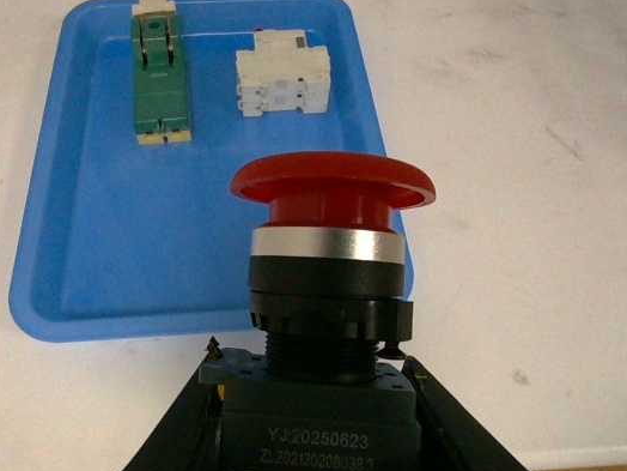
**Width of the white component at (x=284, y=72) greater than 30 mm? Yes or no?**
yes

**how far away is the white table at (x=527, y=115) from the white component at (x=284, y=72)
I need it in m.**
Straight line: 0.220 m.

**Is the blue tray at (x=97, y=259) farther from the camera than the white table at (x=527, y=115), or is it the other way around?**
It would be the white table.

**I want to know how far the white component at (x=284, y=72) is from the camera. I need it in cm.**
About 38.2 cm from the camera.

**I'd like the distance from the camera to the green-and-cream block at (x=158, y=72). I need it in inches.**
That's 15.3 in.

